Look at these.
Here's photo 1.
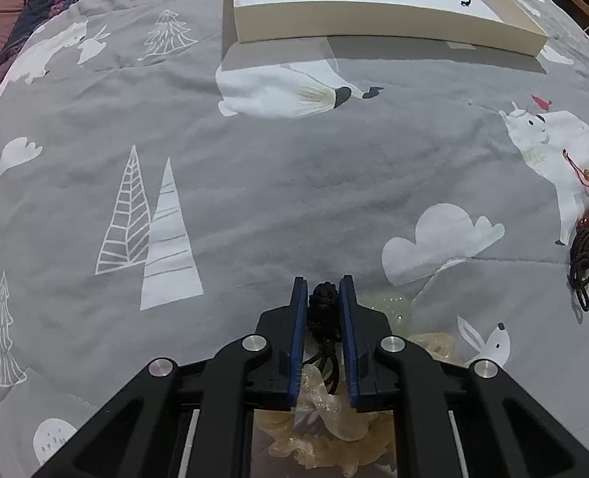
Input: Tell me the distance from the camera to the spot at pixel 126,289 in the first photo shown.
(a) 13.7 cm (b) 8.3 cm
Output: a
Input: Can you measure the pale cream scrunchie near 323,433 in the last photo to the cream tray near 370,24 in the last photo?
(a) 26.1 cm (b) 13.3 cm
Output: a
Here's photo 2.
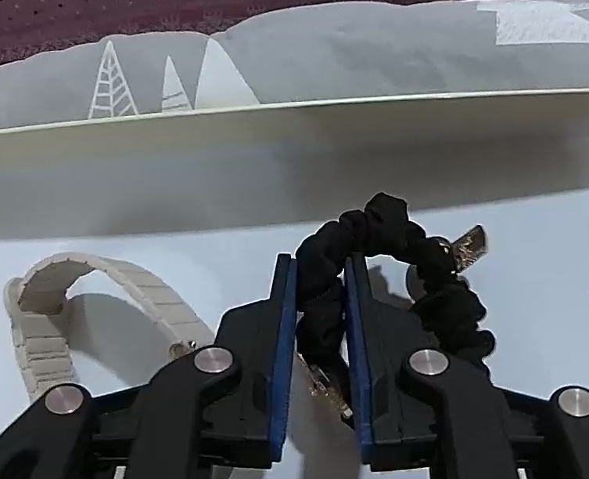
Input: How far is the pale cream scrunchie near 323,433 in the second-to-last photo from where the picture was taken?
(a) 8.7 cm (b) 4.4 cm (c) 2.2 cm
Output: a
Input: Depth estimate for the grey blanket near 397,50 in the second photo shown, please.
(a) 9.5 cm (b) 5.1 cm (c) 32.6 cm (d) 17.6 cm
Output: d
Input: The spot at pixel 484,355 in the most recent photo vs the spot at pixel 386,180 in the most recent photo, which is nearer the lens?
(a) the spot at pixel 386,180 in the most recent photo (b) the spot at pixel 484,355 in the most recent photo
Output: b
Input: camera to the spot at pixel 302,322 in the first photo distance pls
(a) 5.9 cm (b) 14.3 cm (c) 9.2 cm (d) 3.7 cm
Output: c
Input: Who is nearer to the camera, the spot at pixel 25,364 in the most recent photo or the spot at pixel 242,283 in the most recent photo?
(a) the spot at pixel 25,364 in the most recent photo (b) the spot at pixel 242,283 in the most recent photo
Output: a
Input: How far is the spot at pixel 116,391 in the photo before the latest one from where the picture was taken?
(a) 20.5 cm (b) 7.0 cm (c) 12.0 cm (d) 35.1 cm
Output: c
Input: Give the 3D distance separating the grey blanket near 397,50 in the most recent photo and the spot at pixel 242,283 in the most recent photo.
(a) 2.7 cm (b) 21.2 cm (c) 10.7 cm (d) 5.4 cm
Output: c
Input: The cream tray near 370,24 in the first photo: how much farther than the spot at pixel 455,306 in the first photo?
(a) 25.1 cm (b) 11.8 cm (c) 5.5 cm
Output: c
